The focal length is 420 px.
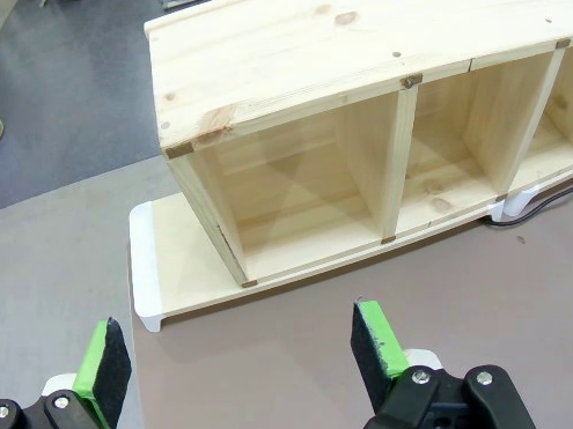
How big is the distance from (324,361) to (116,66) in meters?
2.467

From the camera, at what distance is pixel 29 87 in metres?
2.485

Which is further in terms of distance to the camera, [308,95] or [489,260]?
[489,260]

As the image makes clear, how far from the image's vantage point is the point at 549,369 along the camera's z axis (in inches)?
18.55

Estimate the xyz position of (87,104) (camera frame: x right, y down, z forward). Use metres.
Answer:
(-1.176, -0.648, 2.233)

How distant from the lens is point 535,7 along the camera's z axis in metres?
0.349

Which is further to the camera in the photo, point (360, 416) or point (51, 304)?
point (51, 304)

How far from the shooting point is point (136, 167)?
190.3 centimetres

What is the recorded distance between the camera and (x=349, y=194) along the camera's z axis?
1.914 ft

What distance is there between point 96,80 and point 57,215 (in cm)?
102.2

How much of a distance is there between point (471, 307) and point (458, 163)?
0.207 m

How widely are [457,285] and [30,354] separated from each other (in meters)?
1.634

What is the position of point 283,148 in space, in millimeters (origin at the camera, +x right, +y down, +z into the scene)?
(-5, -98, 619)

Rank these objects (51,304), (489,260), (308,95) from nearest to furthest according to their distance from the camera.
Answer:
(308,95) < (489,260) < (51,304)

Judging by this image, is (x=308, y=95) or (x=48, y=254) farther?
(x=48, y=254)

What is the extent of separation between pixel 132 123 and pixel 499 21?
80.35 inches

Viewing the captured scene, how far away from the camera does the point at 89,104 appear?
2.231 m

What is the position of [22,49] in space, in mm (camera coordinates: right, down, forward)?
(-2215, -1389, 2848)

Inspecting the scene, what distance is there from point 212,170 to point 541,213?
519mm

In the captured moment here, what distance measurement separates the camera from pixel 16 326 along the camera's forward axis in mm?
1515

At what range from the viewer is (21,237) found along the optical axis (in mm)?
1770

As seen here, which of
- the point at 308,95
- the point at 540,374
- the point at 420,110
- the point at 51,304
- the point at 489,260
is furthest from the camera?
the point at 51,304

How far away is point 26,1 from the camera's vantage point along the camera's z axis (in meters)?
3.507
